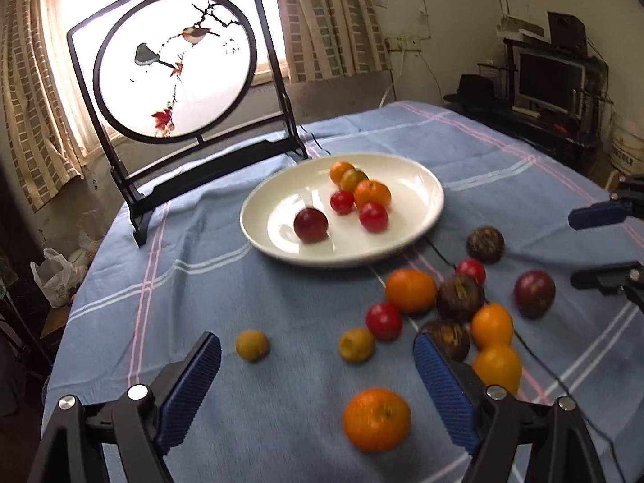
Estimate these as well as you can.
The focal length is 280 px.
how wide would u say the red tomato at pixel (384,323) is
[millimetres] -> 27 millimetres
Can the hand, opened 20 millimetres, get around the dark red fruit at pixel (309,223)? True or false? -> false
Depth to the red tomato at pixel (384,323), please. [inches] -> 8.1 inches
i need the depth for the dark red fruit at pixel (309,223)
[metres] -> 0.297 metres
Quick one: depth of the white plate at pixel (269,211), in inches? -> 14.8 inches
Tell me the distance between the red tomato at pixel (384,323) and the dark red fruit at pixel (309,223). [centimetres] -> 14.1 centimetres
